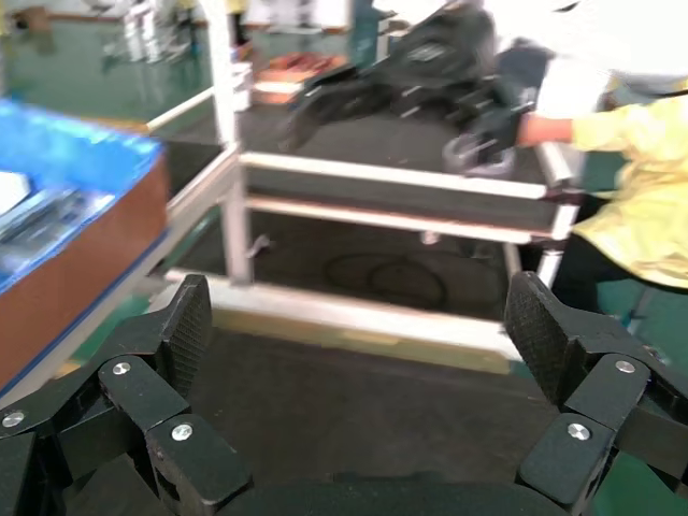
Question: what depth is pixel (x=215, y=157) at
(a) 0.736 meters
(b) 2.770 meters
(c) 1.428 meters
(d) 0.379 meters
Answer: (a)

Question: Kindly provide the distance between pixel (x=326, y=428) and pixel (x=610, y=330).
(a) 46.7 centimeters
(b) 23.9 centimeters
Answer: (a)

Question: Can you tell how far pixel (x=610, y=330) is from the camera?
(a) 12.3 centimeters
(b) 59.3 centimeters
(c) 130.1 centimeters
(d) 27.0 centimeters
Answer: (a)

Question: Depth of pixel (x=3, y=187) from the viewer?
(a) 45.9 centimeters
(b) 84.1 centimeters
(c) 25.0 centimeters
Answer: (a)

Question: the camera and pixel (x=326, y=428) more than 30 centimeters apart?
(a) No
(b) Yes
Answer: (b)

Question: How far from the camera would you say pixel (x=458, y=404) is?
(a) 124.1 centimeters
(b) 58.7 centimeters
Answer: (b)

